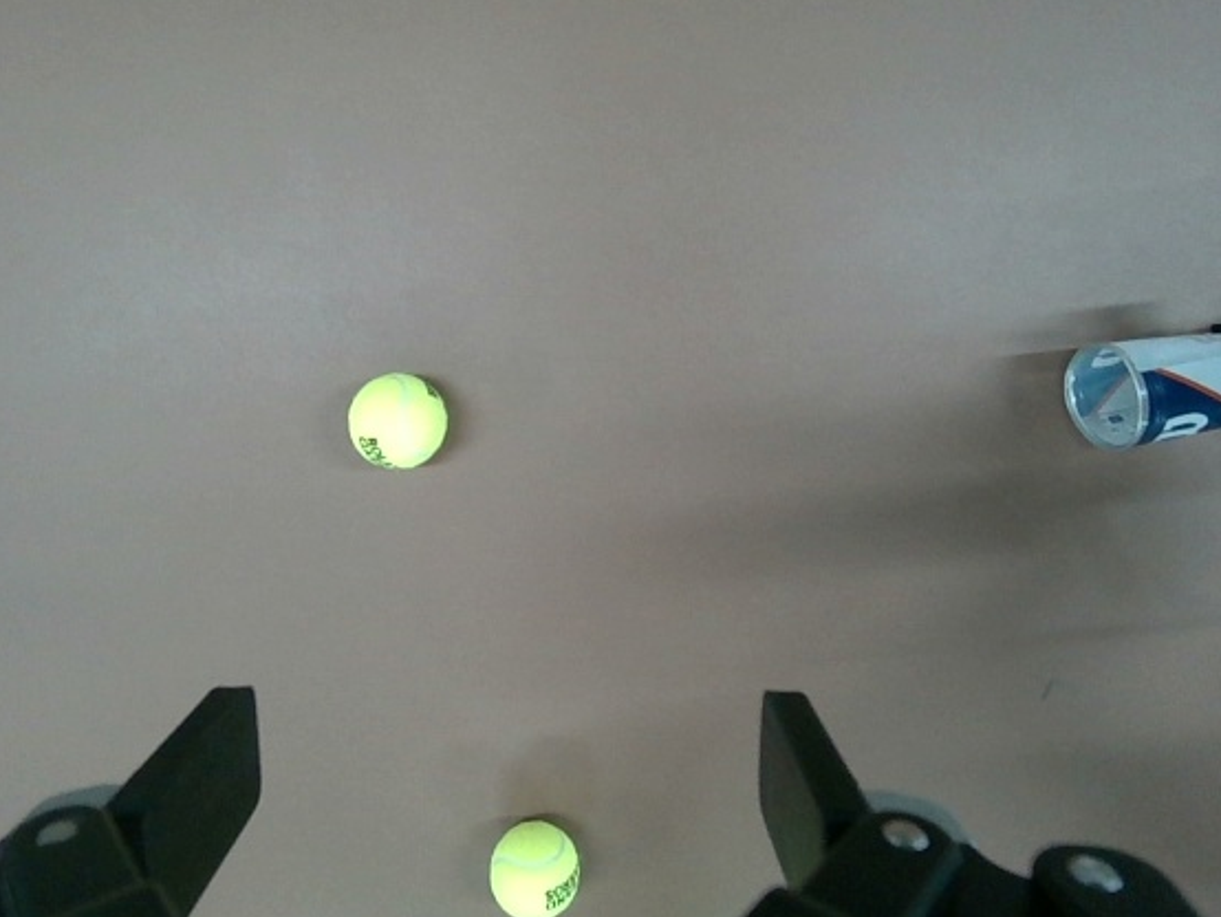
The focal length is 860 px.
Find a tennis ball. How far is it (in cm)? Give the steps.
Pixel: (534, 858)
Edges: (490, 871), (578, 871)
Span in pixels = 578 − 490 = 88 px
Real span ≈ 6.6 cm
Distance from the camera = focal length × real span / span in pixels = 860 × 6.6 / 88 = 64.5 cm
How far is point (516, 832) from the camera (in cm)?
65.2
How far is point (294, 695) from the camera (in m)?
0.663
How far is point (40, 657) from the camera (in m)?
0.657
